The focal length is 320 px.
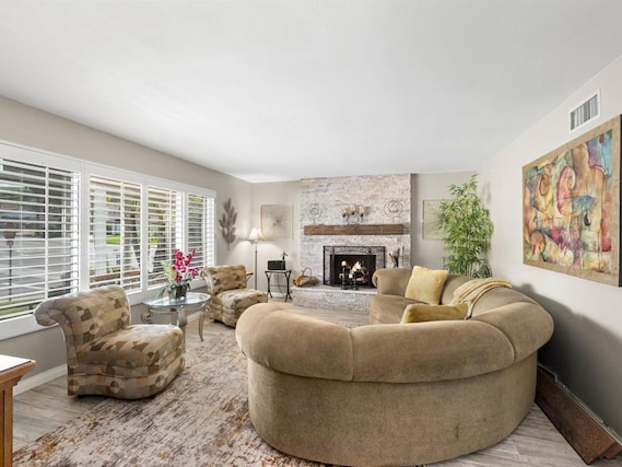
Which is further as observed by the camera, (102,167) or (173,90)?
(102,167)

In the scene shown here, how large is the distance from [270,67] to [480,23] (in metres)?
1.25

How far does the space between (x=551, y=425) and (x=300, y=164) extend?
4.27 metres

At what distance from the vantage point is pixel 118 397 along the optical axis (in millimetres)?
2528

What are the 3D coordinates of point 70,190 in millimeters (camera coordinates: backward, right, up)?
(-3129, -2419, 429)

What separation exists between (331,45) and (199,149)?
9.34 ft

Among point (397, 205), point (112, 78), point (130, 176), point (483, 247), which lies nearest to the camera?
point (112, 78)

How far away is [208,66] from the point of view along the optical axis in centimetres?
212

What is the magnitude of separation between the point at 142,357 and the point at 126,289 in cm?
164

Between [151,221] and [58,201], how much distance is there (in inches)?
48.4

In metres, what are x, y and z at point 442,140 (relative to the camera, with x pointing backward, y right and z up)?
(-3.95, 1.60, 1.14)

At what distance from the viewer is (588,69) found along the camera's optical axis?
7.40ft

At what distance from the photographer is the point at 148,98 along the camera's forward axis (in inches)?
104

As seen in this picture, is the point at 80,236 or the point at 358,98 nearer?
the point at 358,98

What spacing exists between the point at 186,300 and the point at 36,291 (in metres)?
1.32

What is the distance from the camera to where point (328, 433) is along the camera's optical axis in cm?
183

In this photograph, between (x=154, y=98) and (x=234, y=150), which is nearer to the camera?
(x=154, y=98)

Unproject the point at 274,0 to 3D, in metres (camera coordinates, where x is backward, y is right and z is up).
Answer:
(-1.53, -0.18, 1.12)

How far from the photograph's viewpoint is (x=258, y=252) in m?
7.04

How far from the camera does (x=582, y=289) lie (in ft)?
8.26

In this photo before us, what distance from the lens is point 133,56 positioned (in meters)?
1.99

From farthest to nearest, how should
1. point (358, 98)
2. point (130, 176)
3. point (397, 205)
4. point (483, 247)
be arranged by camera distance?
point (397, 205)
point (483, 247)
point (130, 176)
point (358, 98)

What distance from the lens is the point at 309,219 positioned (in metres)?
6.53
